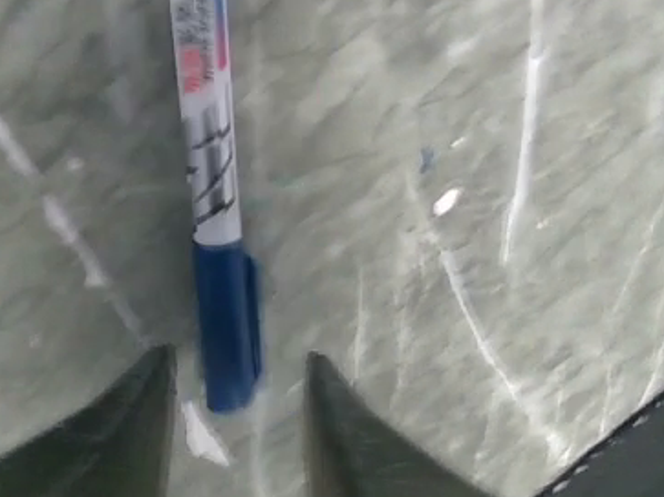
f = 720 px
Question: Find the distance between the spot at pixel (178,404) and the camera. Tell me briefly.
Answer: The depth of the spot at pixel (178,404) is 170 millimeters.

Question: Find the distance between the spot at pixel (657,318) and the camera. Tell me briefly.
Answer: The depth of the spot at pixel (657,318) is 263 millimeters.

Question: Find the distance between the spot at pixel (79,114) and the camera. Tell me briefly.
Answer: The depth of the spot at pixel (79,114) is 135 millimeters.

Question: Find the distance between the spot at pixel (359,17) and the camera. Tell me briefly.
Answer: The depth of the spot at pixel (359,17) is 159 millimeters.

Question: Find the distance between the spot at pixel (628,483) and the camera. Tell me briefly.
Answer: The depth of the spot at pixel (628,483) is 293 millimeters.

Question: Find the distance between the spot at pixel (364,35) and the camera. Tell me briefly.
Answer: The depth of the spot at pixel (364,35) is 162 millimeters.

